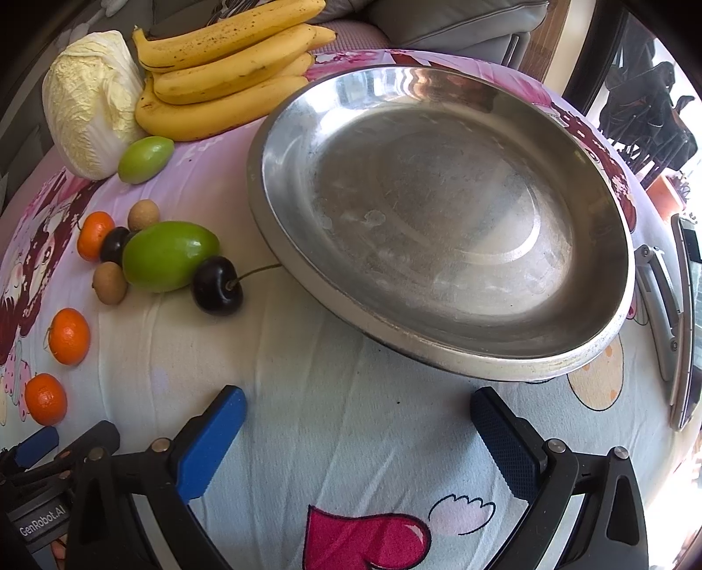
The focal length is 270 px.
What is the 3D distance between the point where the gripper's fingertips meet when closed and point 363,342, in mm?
29

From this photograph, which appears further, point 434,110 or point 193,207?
point 434,110

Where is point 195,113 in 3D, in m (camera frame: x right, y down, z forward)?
(-0.137, -0.167, 0.153)

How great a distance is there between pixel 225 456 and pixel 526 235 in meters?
0.192

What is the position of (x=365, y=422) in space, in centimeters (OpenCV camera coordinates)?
(0.4, 4.4, 10.0)

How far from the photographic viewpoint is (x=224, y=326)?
0.114 metres

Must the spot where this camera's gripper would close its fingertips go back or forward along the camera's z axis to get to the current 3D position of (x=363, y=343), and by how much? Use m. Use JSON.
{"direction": "back", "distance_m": 0.018}

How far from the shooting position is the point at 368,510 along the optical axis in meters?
0.085

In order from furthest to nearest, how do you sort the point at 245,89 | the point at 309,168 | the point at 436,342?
the point at 245,89 → the point at 309,168 → the point at 436,342

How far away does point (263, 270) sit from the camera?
12.4cm

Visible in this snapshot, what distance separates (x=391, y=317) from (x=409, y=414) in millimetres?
40

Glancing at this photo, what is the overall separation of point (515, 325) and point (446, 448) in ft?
0.213

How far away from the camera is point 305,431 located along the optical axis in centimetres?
9.8

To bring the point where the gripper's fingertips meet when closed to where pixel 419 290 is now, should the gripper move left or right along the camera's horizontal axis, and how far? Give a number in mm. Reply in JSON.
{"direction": "right", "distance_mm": 28}

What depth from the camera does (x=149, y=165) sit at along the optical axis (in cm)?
14.7

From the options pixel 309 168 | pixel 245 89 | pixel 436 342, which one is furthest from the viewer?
pixel 245 89

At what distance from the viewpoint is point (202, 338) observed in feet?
0.368

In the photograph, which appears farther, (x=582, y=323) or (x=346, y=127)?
(x=346, y=127)

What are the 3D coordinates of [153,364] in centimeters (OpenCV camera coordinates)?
(-10.3, 2.8, 10.7)

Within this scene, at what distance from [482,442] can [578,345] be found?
57mm

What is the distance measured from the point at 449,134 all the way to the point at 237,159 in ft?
0.508

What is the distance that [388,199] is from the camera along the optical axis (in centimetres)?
13.9

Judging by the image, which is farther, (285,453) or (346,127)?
(346,127)

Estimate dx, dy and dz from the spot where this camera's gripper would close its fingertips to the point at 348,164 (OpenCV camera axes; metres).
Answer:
(-0.006, -0.125, 0.018)

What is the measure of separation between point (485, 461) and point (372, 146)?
0.188 metres

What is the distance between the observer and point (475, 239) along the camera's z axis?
0.426 feet

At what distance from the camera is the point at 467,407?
0.331 feet
